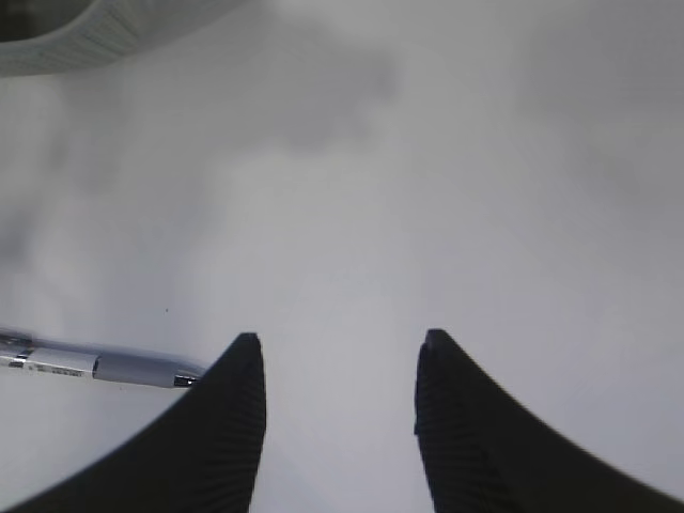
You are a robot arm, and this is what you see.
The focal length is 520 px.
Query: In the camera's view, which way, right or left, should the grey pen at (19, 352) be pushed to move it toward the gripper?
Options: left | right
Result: right
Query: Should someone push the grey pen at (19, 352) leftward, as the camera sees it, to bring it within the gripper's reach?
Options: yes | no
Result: no
